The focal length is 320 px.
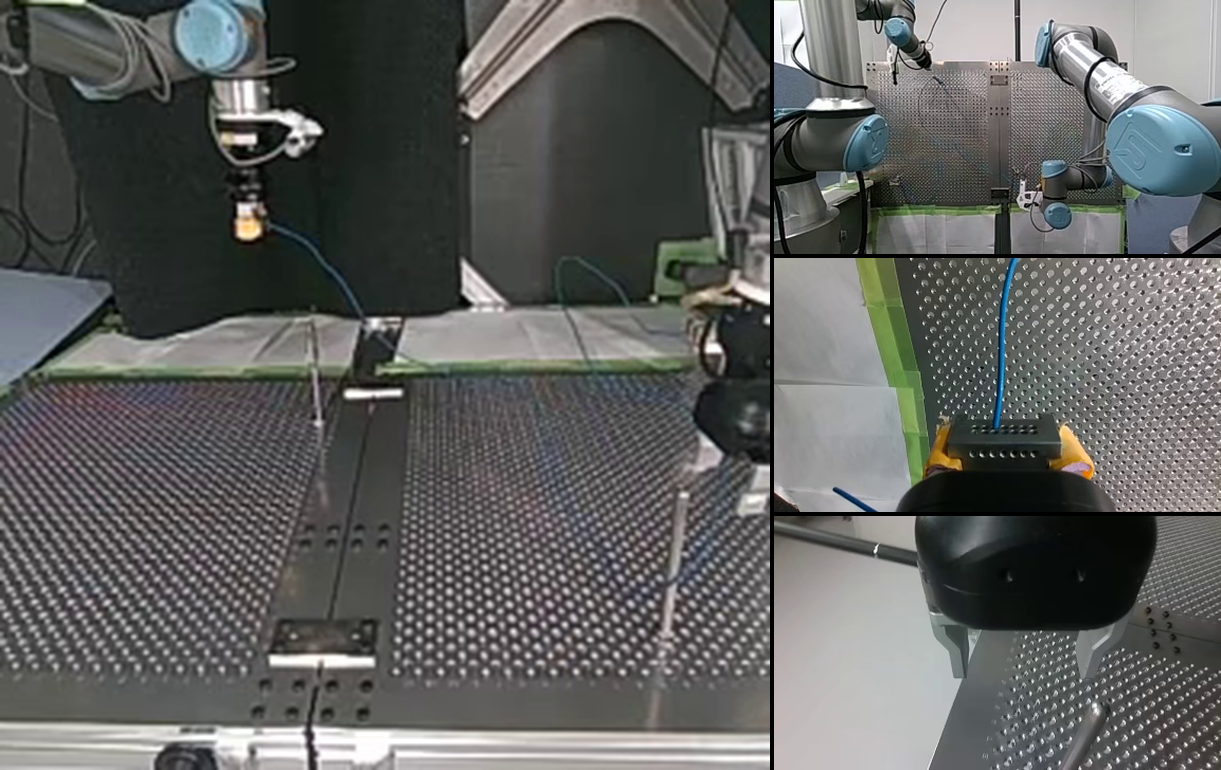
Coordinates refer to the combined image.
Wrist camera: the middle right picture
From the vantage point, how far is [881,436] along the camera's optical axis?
53.1 cm

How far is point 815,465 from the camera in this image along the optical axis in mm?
592

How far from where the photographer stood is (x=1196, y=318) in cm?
40.1

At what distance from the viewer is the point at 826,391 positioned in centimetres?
50.0

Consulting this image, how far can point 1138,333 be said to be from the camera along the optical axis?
1.365 feet

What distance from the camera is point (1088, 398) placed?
0.464 metres

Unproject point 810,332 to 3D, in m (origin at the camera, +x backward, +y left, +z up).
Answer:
(-0.457, 0.270, 0.088)

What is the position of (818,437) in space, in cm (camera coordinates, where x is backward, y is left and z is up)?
(-55.2, 31.4, -7.5)

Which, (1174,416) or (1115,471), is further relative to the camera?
(1115,471)

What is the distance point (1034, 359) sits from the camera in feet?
1.455

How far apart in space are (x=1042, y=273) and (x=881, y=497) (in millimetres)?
484

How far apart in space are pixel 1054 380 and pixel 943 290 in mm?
195

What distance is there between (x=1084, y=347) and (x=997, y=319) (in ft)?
0.403

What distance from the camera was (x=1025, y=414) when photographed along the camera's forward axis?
490mm

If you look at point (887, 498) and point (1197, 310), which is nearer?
point (1197, 310)

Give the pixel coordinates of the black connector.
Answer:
(1004,437)

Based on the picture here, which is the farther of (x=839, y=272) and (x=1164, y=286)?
(x=839, y=272)

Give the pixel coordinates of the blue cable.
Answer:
[1001, 353]

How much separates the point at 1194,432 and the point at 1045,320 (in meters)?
0.281
